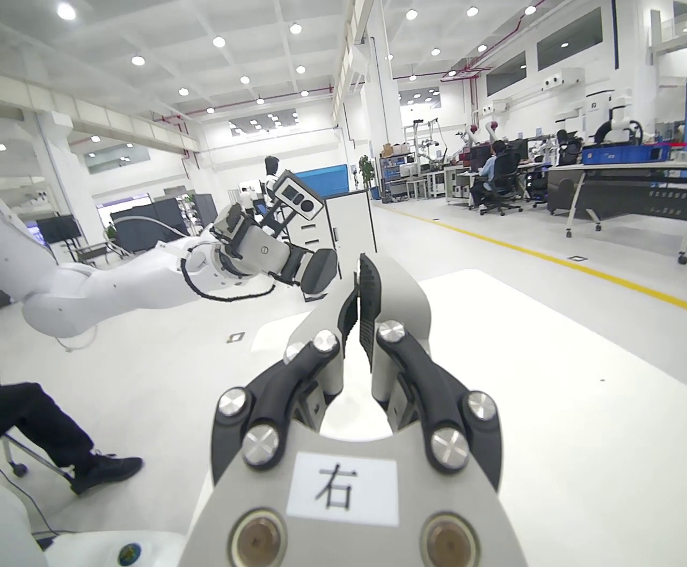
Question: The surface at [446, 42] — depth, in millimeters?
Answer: Roughly 4746 millimeters.

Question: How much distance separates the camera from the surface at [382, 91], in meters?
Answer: 4.379 meters or so.

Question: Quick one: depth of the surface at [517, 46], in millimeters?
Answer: 4695 millimeters or so.

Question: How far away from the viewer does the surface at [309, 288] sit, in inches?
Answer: Roughly 11.7 inches from the viewpoint.

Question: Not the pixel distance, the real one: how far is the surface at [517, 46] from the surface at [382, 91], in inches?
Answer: The distance is about 119.8 inches.

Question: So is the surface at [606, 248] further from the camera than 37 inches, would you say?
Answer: yes

